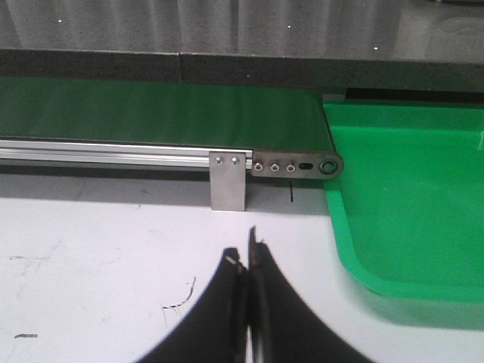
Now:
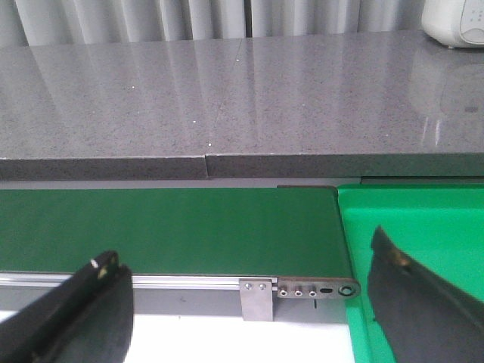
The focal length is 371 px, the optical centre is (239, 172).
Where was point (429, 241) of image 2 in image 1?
[415, 153]
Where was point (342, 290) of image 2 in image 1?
[323, 167]
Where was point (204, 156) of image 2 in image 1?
[178, 54]
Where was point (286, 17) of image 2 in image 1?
out of view
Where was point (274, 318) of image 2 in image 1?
[247, 208]
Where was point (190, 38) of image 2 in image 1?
out of view
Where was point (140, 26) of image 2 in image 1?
out of view
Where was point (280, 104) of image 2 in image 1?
[265, 25]
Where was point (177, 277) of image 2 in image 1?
[138, 147]
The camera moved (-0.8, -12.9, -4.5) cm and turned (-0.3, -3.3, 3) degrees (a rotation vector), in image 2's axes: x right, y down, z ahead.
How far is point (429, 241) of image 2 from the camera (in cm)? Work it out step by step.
In image 1: (415, 153)
Lens distortion: small
Without the rotation = (415, 153) rotated by (0.3, 3.3, -3) degrees = (441, 140)
Shift in y = 140 - 241 = -101 px
Pixels from centre = 140 - 172 = -32 px
Depth = (focal length * move down - pixels from centre * move ahead) / shift = (371 * (-12.9) - (-32) * (-4.5)) / (-101) = (-4785.9 - 144) / (-101) = -4929.9 / (-101) = 48.8 cm
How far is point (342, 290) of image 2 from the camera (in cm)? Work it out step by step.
In image 1: (323, 167)
Lens distortion: small
Without the rotation = (323, 167) rotated by (0.3, 3.3, -3) degrees = (345, 160)
Shift in y = 160 - 290 = -130 px
Pixels from centre = 160 - 172 = -12 px
Depth = (focal length * move down - pixels from centre * move ahead) / shift = (371 * (-12.9) - (-12) * (-4.5)) / (-130) = (-4785.9 - 54) / (-130) = -4839.9 / (-130) = 37.2 cm
